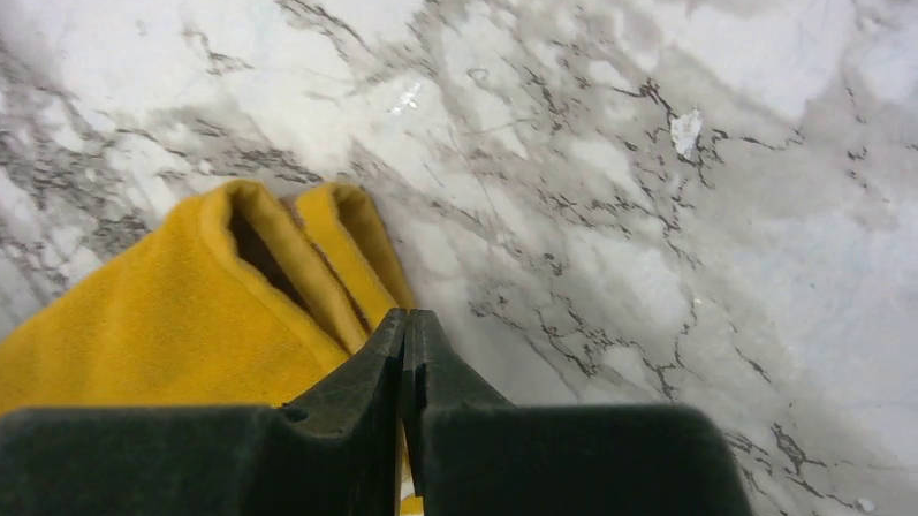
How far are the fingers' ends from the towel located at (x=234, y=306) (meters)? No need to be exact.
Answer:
That's about 0.07 meters.
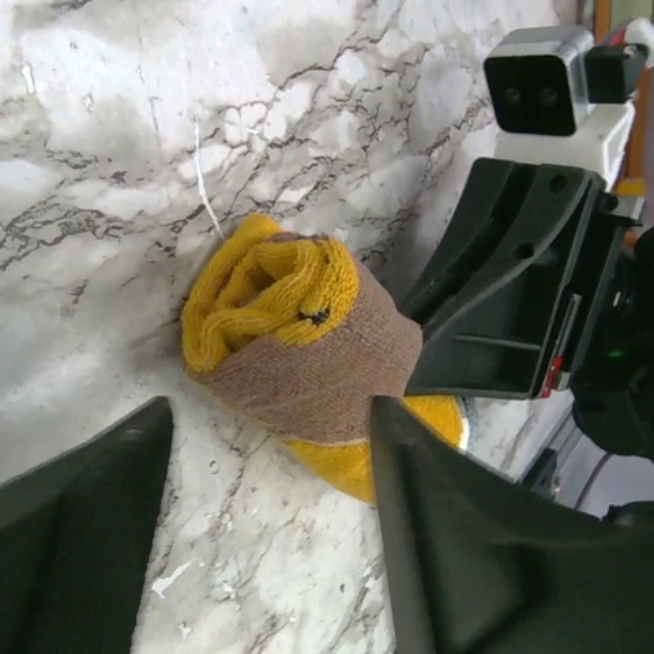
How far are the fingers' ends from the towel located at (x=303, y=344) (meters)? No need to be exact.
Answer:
That's about 0.03 meters.
